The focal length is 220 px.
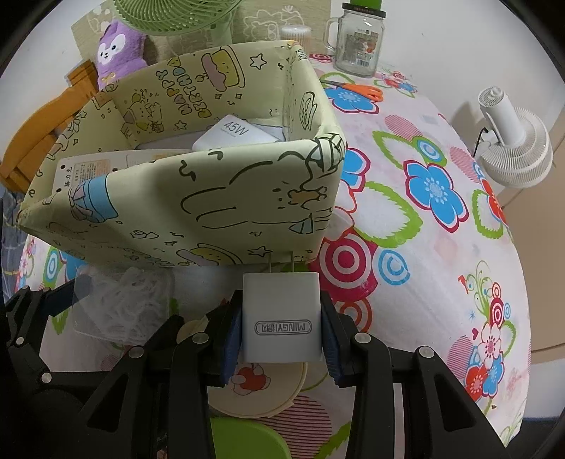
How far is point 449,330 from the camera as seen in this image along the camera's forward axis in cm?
11.7

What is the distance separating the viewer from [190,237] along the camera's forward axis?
9.4cm

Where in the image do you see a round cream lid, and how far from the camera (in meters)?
(265, 388), 0.104 meters

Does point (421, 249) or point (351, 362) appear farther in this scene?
point (421, 249)

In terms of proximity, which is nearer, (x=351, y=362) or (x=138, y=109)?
(x=351, y=362)

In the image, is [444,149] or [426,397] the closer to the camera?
[426,397]

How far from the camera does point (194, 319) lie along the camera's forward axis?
0.423 feet

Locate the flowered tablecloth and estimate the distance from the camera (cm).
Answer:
(423, 246), 14.6 cm

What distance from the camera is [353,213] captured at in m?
0.160

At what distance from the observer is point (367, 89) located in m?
0.252

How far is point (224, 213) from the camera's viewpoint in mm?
78

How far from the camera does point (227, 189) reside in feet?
0.212

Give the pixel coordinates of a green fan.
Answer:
(177,17)

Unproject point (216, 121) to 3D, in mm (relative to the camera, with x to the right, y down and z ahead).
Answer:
(-62, -117, 181)

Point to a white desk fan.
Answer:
(515, 148)

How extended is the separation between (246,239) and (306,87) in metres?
0.077

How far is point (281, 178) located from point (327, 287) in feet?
0.307

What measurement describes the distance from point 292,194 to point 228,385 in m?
0.111

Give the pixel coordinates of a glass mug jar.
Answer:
[356, 42]

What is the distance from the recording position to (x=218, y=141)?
144mm

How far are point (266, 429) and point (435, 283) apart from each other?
15.5 cm

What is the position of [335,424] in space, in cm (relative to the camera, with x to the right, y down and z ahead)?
(3.4, 11.6, 9.8)

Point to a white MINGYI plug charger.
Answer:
(280, 317)
